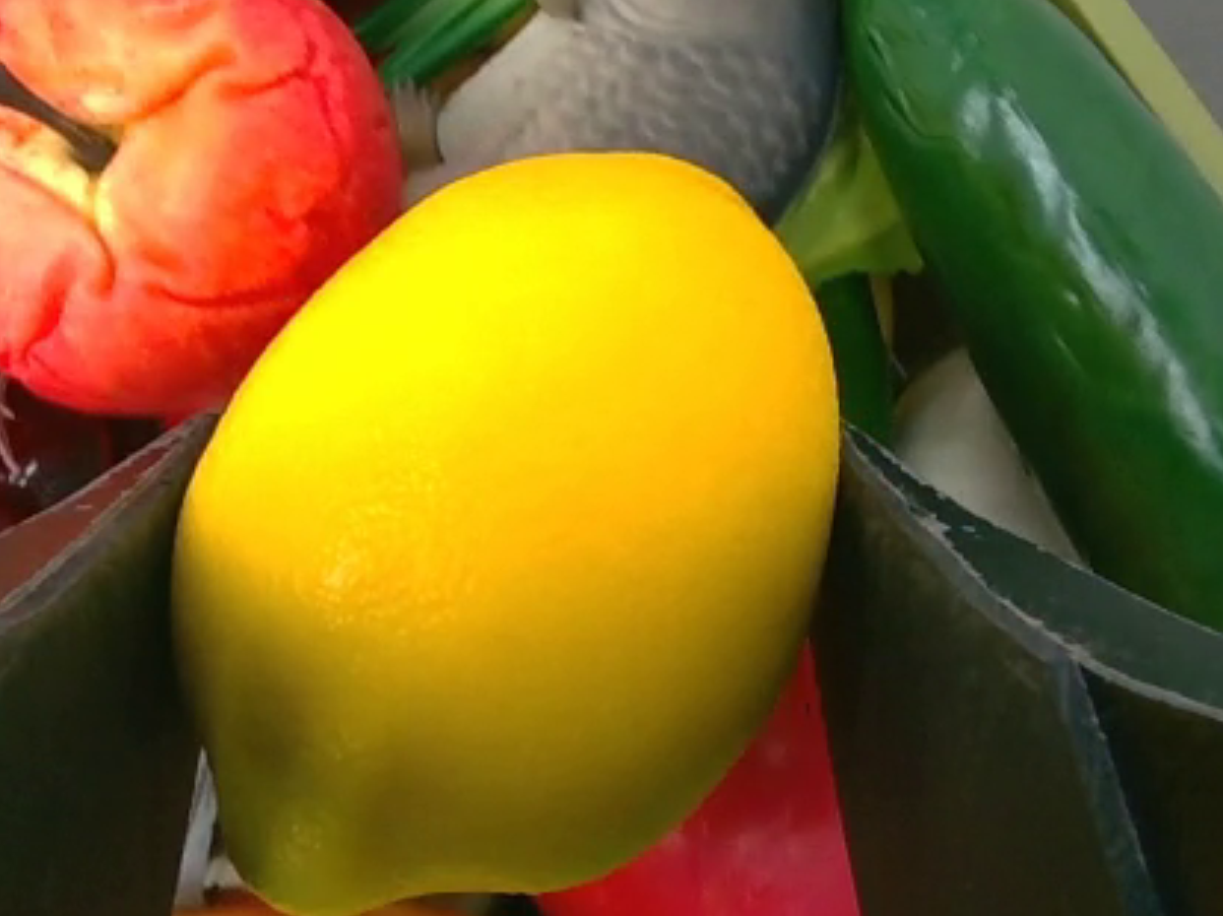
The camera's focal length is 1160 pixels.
Prompt: To carry the cucumber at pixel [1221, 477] over to the fruit at pixel [506, 506], should the arm head toward the right side of the frame?
Response: no

Prompt: If something moved straight from the lens to each object at the same pace, which trip, to the cucumber or the fruit at pixel [506, 506], would be slower?
Response: the cucumber

Prompt: If the wrist camera were rolled a half turn about its viewing axis before the shot, which side of the fruit at pixel [506, 506] would the cucumber appear on, left or right?
Response: left

